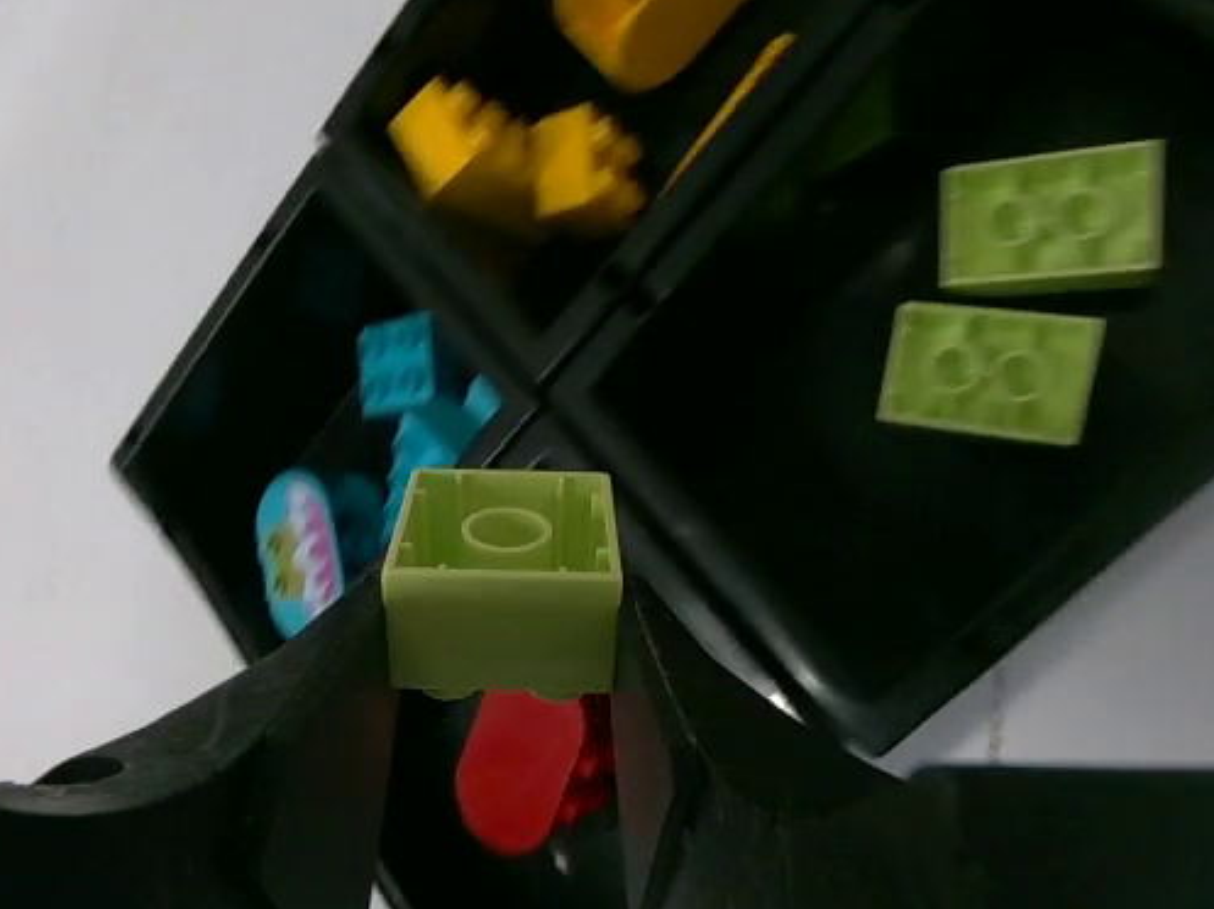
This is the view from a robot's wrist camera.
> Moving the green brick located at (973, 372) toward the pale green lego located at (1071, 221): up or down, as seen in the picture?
up
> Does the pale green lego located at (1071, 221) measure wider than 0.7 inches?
yes
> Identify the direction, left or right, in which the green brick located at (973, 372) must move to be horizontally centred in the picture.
left
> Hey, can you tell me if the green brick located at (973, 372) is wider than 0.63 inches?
yes
